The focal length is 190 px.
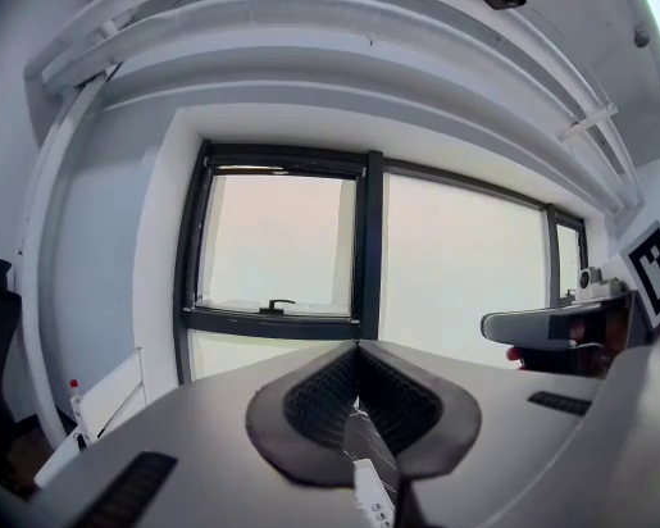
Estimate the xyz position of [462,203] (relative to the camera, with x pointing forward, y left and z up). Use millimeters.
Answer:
(1005, -825, 376)

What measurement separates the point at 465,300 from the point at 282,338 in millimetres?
1029

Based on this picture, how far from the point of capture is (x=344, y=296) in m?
0.958

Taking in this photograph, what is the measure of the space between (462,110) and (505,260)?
39.82 inches

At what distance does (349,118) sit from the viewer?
648 millimetres

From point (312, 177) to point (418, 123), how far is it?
555 mm

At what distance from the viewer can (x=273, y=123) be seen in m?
0.722

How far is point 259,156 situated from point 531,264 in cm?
198.6

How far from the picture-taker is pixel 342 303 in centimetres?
95.6

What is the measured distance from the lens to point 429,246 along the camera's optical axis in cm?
98.1

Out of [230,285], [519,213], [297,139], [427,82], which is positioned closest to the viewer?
[427,82]

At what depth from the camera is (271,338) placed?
907mm

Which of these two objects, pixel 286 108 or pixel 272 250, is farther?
pixel 272 250

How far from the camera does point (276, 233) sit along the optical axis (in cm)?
94.6

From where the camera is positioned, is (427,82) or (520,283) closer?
(427,82)

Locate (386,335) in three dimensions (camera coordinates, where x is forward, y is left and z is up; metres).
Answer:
(0.948, -0.283, -0.372)

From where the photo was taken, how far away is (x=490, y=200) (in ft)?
3.346

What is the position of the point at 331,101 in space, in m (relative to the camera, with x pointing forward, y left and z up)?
(0.612, 0.013, 0.633)

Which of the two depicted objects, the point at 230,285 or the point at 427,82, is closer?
the point at 427,82

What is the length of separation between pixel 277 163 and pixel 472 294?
1321mm

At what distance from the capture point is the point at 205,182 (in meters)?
0.864

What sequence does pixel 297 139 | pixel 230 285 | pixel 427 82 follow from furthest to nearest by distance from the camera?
pixel 230 285
pixel 297 139
pixel 427 82

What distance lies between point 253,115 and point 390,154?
0.687 m
